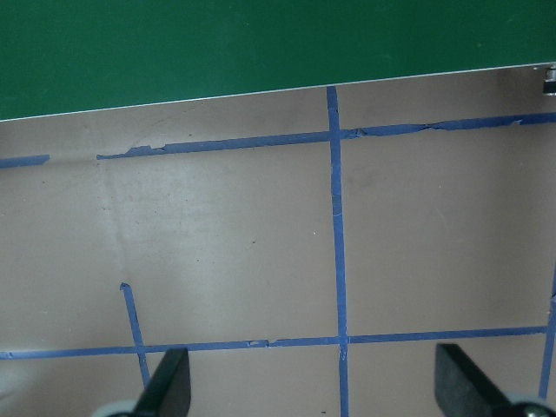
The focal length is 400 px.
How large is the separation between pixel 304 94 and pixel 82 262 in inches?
12.23

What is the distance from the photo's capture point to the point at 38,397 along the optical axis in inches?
20.20

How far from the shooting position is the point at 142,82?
0.329 metres

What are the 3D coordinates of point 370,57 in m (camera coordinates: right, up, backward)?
(0.068, 0.116, -0.314)

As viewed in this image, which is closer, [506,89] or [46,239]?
[506,89]

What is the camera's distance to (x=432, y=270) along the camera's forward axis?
44.1cm

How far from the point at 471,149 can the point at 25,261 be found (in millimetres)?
502

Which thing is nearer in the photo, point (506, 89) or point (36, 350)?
point (506, 89)

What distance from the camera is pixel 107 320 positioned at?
0.476 meters

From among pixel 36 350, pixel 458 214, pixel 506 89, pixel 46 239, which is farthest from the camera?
pixel 36 350

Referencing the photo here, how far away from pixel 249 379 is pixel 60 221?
0.288 metres

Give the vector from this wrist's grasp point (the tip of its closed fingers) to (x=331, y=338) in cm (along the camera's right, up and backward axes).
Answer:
(4.6, -9.5, -31.1)

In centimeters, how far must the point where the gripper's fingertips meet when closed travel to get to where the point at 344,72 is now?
23.2

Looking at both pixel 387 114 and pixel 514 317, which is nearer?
pixel 387 114

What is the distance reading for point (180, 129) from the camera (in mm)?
409

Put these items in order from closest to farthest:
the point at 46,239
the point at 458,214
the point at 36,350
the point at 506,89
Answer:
the point at 506,89
the point at 458,214
the point at 46,239
the point at 36,350

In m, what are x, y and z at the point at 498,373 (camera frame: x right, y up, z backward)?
(0.256, -0.199, -0.475)

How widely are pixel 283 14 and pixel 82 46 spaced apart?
0.164 m

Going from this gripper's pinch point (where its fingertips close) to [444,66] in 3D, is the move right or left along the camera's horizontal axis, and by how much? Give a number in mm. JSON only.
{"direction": "right", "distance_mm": 115}

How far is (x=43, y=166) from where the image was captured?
0.426 metres

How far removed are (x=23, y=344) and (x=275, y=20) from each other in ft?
1.573

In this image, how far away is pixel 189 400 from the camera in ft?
0.475

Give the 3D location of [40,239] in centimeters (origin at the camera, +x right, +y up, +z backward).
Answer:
(-27.3, -3.8, -45.0)

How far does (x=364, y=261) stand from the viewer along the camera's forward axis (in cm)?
44.2

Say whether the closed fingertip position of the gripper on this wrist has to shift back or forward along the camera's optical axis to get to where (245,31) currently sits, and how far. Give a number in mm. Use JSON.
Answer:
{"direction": "forward", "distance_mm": 156}

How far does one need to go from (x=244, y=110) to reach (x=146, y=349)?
0.309 metres

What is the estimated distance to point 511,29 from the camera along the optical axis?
0.305 metres
